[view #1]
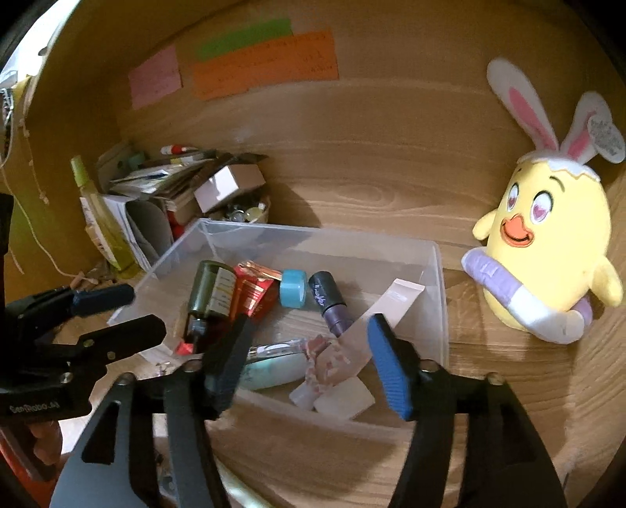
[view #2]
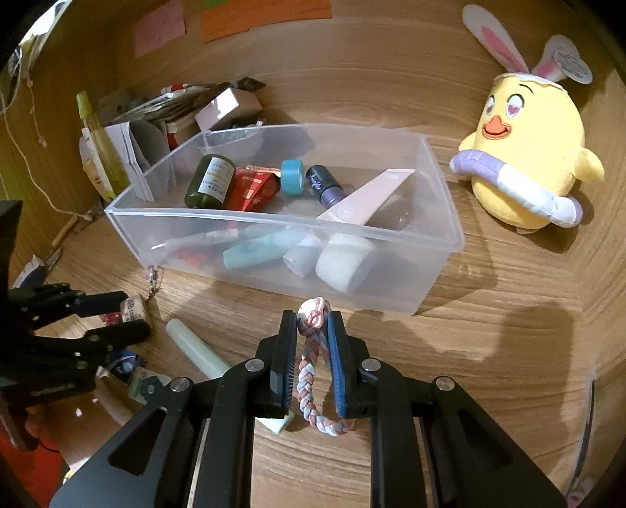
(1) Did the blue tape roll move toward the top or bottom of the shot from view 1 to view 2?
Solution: Top
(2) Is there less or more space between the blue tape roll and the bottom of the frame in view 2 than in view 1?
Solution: More
